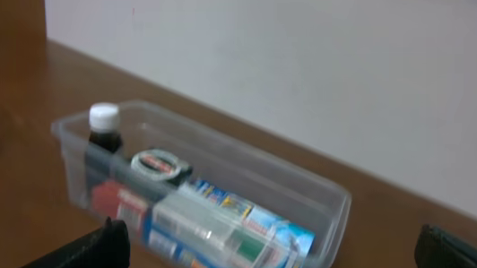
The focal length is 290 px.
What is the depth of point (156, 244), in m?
0.30
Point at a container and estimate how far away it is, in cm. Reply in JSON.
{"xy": [305, 198], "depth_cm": 34.9}
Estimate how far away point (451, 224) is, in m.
0.51
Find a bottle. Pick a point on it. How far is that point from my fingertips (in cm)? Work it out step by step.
Where the fingertips would meet: at (271, 246), depth ≈ 9.5 cm
Bottle: at (104, 112), depth ≈ 32.0 cm
Ahead = object depth - fingertip depth = 32.0 - 9.5 = 22.5 cm
Right of the fingertips ≈ -18.5 cm
Down from the fingertips ≈ -6.5 cm
Straight-line distance = sqrt(ahead^2 + right^2 + down^2) = sqrt(22.5^2 + (-18.5)^2 + (-6.5)^2) = 29.8 cm
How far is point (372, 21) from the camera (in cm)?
51.6
